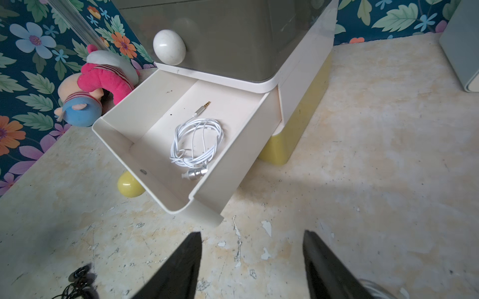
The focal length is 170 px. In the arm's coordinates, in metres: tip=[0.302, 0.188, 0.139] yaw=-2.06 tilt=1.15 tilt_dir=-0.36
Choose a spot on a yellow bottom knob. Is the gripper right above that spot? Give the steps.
Yellow bottom knob: at (129, 185)
Going straight down, the gripper lands at: (278, 265)
Offset right in the image ≈ -0.128 m
Offset up in the image ≈ 0.054 m
Image right, in the arm's axes = (cos(yaw), sin(yaw)) = (cos(-2.06), sin(-2.06)) = (-0.470, -0.883)
Image up, in the arm's axes = (-sin(yaw), cos(yaw)) = (0.883, -0.470)
Move = offset right × image right + offset up × image up = -0.128 × (-0.470, -0.883) + 0.054 × (0.883, -0.470) = (0.108, 0.088) m
Goal = tip + move = (0.302, 0.188) + (0.108, 0.088) = (0.410, 0.276) m
Length of the move = √(0.108² + 0.088²) = 0.139 m
Lined up (within 0.02 m)? 0.139 ≥ 0.02, so no
